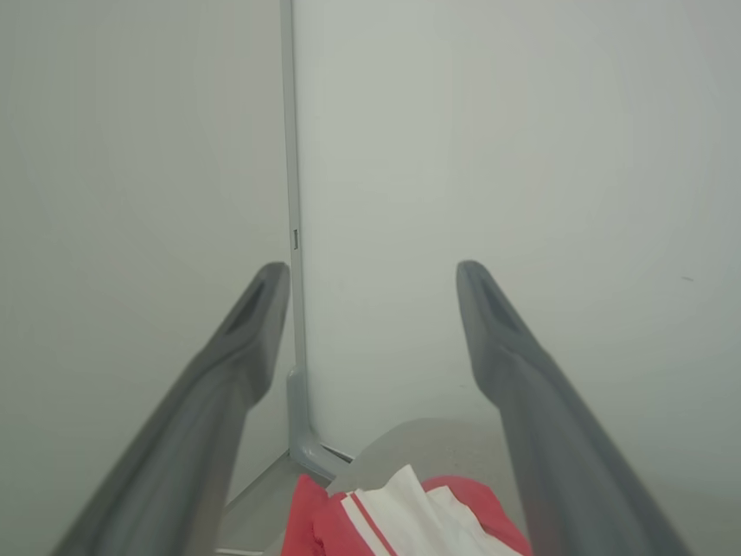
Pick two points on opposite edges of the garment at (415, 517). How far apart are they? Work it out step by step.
True size: about 15.9 cm
Endpoints: (289, 517), (507, 517)
Size in pixels = 507 - 289 = 218 px
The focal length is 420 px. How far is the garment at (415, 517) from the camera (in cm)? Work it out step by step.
Depth = focal length * true size / size in pixels = 420 * 15.9 / 218 = 30.6 cm
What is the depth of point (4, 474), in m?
0.443
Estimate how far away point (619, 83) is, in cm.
50.0
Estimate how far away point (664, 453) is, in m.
0.543
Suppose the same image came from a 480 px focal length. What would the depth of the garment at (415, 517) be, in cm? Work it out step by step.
Depth = focal length * true size / size in pixels = 480 * 15.9 / 218 = 35.0 cm
